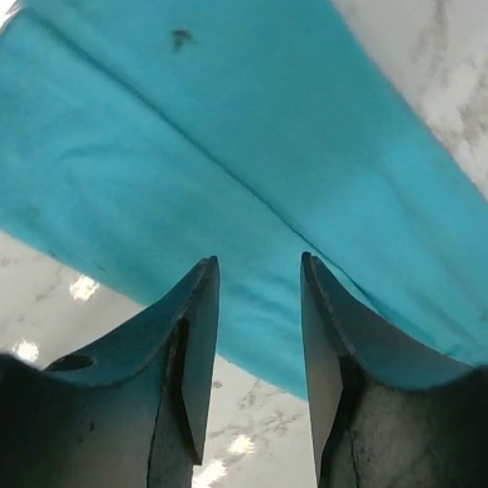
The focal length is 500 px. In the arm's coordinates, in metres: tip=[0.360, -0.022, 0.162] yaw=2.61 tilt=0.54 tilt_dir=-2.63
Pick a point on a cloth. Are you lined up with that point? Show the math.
Cloth: pixel (178, 105)
Spot straight below the gripper: (184, 137)
Offset right in the picture ≈ -0.003 m
Offset up in the picture ≈ 0.018 m
Picture right, in the arm's axes = (cos(yaw), sin(yaw)) = (cos(2.61), sin(2.61)) = (-0.862, 0.507)
Picture up, in the arm's axes = (-sin(yaw), cos(yaw)) = (-0.507, -0.862)
Move = offset right × picture right + offset up × picture up = -0.003 × (-0.862, 0.507) + 0.018 × (-0.507, -0.862) = (-0.007, -0.017) m
Target = tip + move = (0.360, -0.022) + (-0.007, -0.017) = (0.353, -0.039) m
Length of the move = √((-0.007)² + (-0.017)²) = 0.018 m
Lined up (within 0.02 m)? 0.018 < 0.02, so yes
